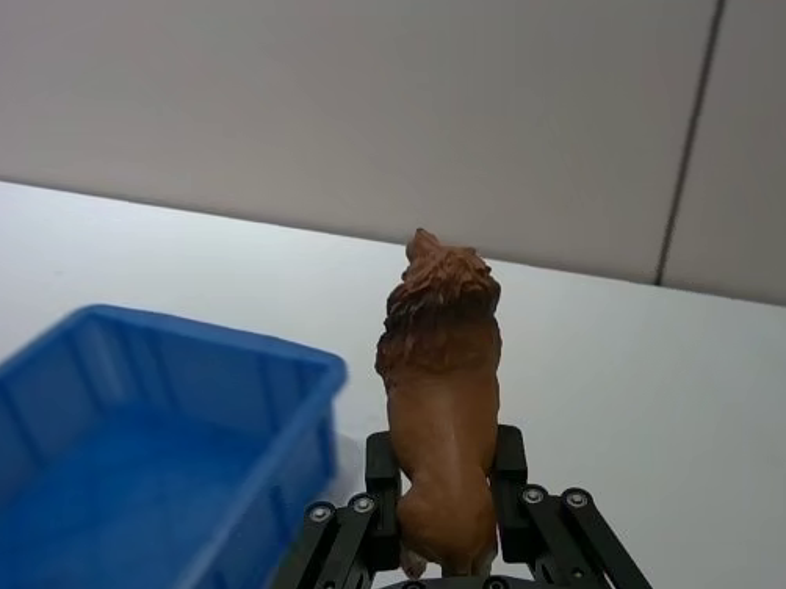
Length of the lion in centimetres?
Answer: Around 7.8 cm, longest side.
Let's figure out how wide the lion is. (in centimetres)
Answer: Something like 2.9 cm.
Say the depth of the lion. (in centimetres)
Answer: It's about 15.6 cm away.
